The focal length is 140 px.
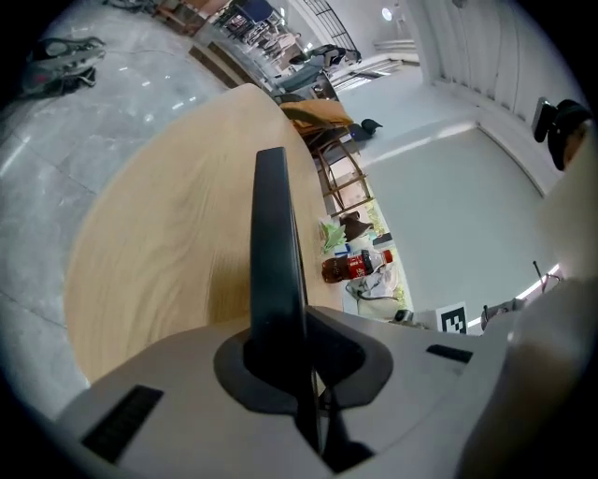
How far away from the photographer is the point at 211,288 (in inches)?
4.57

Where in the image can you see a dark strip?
[275,253]

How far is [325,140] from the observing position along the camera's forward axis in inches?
49.01

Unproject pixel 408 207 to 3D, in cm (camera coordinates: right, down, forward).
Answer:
(99.9, -26.2, 107.9)

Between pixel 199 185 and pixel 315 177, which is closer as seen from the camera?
pixel 199 185

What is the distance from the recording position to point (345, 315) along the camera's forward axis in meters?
0.080

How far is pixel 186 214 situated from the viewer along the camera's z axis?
11.4 centimetres

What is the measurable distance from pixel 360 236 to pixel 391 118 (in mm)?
1647

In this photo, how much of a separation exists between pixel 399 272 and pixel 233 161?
128.0cm

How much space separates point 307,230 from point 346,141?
1308mm

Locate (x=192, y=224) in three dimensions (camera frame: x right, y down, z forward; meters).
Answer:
(-0.102, -0.012, 0.118)

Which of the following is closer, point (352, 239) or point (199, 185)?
point (199, 185)

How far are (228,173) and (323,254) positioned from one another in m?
0.291

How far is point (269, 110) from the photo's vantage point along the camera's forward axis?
41.6 cm

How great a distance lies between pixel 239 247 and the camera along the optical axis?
0.526 ft

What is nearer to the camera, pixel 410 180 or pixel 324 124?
pixel 324 124

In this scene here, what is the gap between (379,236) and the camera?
3.780 ft

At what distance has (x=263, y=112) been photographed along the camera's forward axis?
0.360 m
